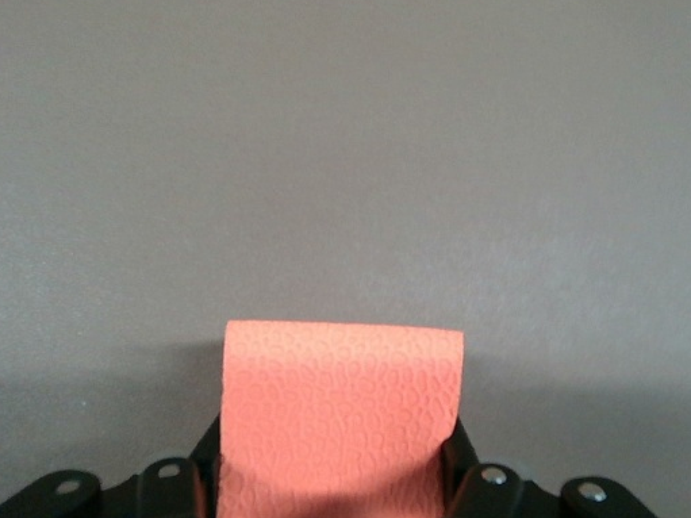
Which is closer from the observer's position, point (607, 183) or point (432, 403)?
point (432, 403)

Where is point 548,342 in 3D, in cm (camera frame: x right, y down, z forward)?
(8.1, 3.3, 20.4)

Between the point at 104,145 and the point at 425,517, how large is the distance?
16.5 cm

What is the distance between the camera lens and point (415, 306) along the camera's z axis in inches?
7.86

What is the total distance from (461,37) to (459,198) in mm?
73

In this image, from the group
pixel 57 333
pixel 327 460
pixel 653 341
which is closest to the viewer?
pixel 327 460

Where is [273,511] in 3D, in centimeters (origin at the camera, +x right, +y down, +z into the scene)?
(-1.7, 6.0, 12.7)

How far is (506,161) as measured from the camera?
0.22m

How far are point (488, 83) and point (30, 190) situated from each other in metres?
0.18

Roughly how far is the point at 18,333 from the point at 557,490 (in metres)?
0.20

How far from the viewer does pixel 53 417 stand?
178mm

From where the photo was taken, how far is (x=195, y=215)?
7.70 inches

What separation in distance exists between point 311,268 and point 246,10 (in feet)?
0.36

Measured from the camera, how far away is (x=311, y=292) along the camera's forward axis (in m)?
0.20

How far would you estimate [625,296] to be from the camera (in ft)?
0.70

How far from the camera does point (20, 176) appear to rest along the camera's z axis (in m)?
0.19

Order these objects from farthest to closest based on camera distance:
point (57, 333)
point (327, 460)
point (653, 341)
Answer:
point (653, 341) → point (57, 333) → point (327, 460)

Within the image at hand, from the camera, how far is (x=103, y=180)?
0.636 feet

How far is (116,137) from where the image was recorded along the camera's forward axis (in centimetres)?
19.7

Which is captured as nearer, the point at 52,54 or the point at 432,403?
the point at 432,403

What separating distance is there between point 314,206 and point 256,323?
77 millimetres

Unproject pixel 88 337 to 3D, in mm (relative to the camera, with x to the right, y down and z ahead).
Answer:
(-88, 27, 184)
